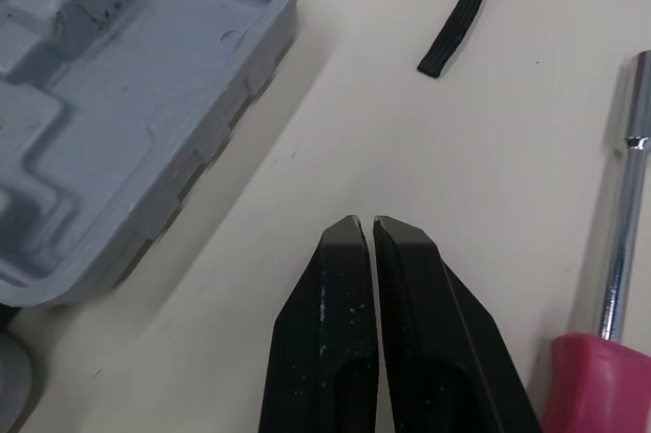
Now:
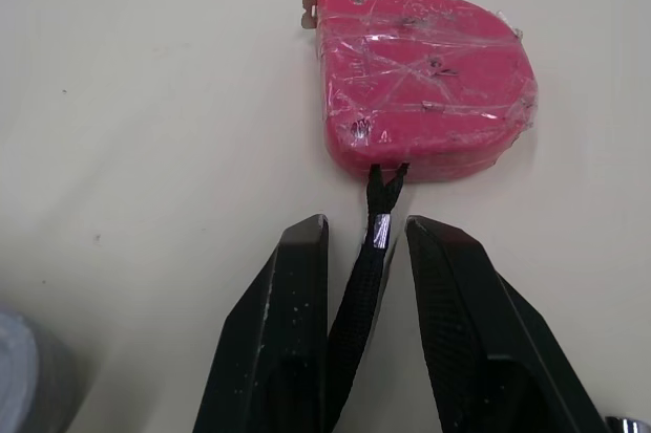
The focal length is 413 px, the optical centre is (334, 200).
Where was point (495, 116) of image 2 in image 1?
out of view
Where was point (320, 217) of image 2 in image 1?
on the gripper
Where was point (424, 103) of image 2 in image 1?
out of view
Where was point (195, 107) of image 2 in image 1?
out of view
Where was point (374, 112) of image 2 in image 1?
out of view
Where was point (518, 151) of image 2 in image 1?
out of view
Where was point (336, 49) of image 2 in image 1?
out of view
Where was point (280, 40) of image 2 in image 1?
out of view
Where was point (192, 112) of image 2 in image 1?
out of view
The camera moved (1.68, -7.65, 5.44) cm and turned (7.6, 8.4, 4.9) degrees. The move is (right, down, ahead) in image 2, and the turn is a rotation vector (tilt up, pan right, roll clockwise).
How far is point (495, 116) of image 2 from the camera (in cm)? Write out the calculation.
In image 1: out of view, so can't triangulate
Depth ~ 10.2 cm
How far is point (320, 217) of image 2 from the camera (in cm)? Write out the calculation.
In image 1: it moves with the camera, so can't triangulate
Depth ~ 9.9 cm
